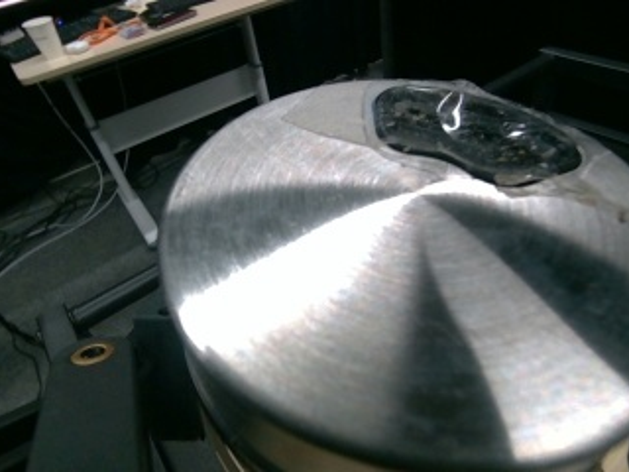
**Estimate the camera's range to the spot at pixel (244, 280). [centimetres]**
It's about 6 cm away.

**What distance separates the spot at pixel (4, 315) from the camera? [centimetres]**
153 cm or so.

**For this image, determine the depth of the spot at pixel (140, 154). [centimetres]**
Somewhere near 208 cm.

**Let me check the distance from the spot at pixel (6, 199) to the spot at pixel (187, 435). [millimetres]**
Approximately 2230 mm.

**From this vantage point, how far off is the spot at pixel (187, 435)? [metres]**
0.09 m from the camera.

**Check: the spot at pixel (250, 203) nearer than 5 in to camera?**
yes

